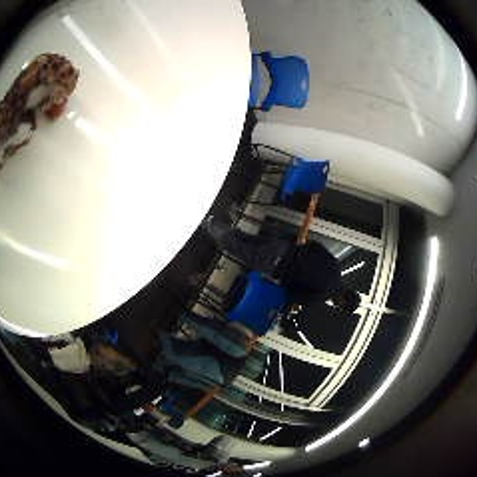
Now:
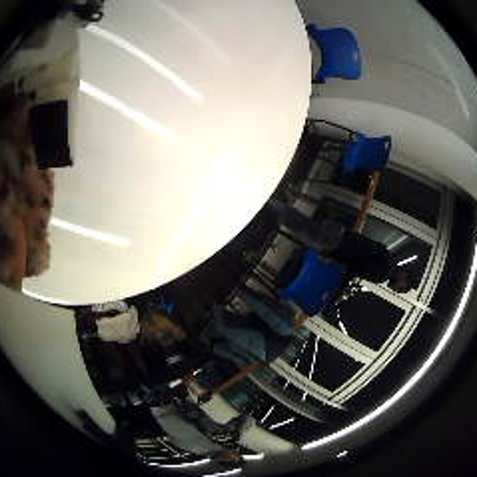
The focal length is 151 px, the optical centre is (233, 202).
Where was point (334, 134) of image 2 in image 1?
[275, 158]
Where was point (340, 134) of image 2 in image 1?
[281, 159]
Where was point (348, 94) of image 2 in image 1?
[292, 121]
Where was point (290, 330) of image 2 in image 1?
[243, 351]
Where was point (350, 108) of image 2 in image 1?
[292, 134]
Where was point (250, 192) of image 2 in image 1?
[169, 230]
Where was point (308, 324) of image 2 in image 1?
[265, 341]
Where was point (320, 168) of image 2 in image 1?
[262, 191]
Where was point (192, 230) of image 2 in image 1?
[107, 273]
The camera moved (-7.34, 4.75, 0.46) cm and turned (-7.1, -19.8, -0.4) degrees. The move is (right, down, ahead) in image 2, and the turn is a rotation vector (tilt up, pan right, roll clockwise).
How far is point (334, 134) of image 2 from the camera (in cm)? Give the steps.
Match in image 1: (275, 158)
Lens distortion: too large to triangulate
Depth by eye ≈ 159.6 cm
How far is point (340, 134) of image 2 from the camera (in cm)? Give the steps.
Match in image 1: (281, 159)
Lens distortion: too large to triangulate
Depth by eye ≈ 154.4 cm
